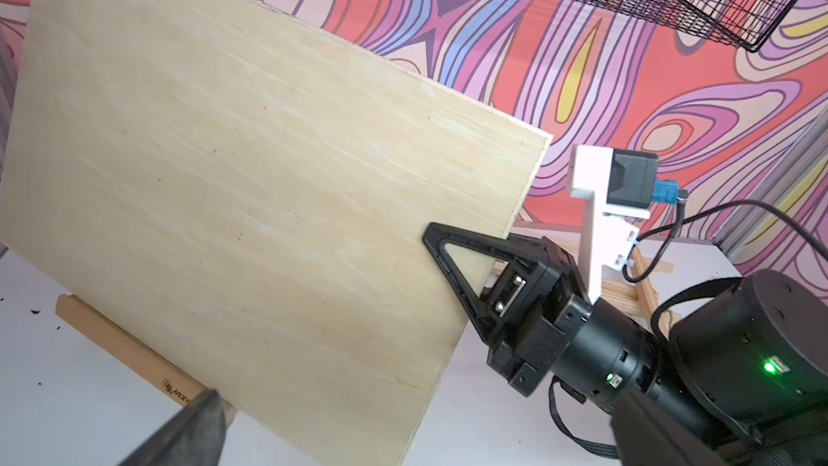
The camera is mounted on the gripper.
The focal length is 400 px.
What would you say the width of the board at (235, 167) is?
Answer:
Approx. 0.385 metres
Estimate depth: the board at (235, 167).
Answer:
Approx. 0.289 metres
